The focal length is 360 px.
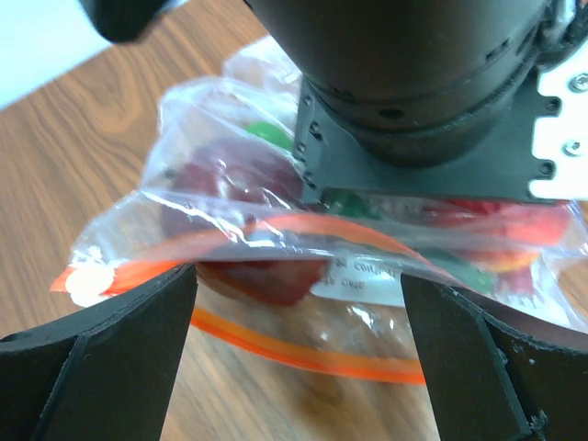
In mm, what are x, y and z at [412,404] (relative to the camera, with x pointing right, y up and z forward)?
(56, -91, 182)

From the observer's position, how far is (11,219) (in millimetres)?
259

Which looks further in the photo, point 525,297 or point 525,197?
point 525,297

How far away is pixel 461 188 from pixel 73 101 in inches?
12.22

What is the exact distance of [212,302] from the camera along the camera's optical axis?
8.44 inches

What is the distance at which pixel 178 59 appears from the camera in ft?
0.96

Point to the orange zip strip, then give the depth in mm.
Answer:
(303, 354), 198 mm

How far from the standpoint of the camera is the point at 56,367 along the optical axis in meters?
0.07

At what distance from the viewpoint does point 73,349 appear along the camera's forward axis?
0.07 metres

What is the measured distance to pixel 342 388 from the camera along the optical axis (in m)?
0.19

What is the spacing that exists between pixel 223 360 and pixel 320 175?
126mm

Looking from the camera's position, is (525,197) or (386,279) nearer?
(525,197)

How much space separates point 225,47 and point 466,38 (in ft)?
0.91

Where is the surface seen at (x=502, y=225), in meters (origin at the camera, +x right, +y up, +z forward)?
(0.095, 0.000, 0.170)

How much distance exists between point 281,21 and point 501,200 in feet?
0.30

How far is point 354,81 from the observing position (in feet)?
0.22

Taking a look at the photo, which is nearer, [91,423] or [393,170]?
[91,423]

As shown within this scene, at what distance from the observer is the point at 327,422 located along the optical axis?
0.18 m
